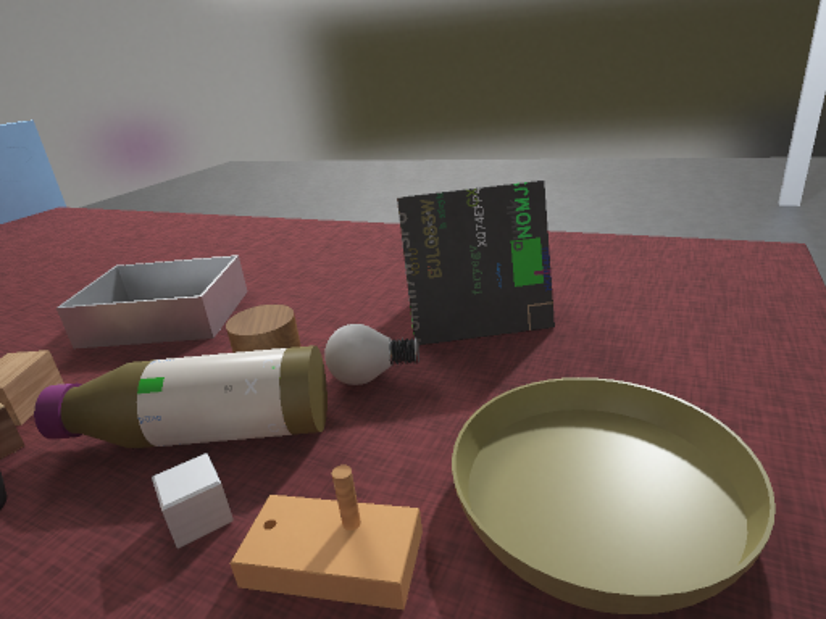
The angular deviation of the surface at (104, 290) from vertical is 0°.
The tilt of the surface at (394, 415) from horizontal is 0°.
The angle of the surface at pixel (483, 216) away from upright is 16°.
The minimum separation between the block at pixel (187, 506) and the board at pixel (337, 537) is 1.9 cm.
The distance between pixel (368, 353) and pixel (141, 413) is 12.4 cm.
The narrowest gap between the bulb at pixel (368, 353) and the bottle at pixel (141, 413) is 0.6 cm.
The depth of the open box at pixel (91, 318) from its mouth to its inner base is 3.4 cm.
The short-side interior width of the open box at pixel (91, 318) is 8.5 cm.
